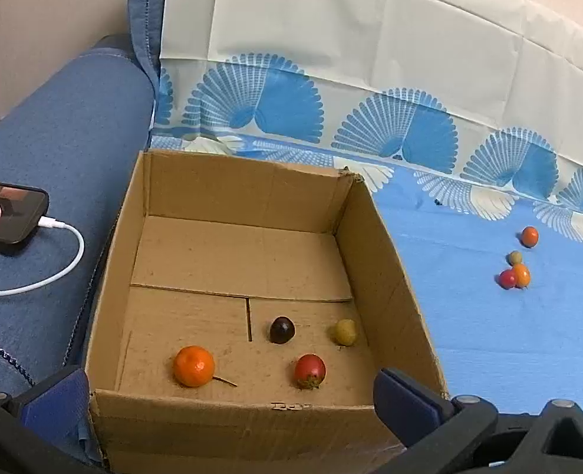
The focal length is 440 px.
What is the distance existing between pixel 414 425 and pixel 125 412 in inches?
9.07

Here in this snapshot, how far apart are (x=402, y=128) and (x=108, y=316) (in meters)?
0.69

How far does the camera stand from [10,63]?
34.28 inches

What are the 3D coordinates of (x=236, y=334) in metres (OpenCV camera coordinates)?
(-0.057, 0.103, 0.454)

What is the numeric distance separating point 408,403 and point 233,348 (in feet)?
1.13

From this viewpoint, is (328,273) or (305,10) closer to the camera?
(328,273)

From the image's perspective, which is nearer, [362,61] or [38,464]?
[38,464]

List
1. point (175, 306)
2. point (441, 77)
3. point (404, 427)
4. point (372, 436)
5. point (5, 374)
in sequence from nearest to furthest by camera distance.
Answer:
1. point (404, 427)
2. point (5, 374)
3. point (372, 436)
4. point (175, 306)
5. point (441, 77)

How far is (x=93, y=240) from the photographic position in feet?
1.36

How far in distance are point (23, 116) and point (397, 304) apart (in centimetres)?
49.6

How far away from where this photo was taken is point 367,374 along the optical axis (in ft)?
1.46

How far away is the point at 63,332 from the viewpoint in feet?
1.09

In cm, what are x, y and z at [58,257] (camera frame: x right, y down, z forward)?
(-19.2, 1.5, 32.7)

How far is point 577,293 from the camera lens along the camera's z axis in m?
0.69

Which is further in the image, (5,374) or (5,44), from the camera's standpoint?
(5,44)

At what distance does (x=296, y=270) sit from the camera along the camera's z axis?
0.55 metres

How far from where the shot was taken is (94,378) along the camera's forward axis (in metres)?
0.28

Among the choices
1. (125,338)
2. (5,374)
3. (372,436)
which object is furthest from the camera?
(125,338)

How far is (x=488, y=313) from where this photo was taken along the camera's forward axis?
1.985 ft

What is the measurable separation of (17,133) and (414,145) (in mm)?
718

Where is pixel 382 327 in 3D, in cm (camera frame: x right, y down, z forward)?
(9.8, 9.4, 45.2)

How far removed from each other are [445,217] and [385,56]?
12.64 inches

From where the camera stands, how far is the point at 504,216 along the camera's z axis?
833mm
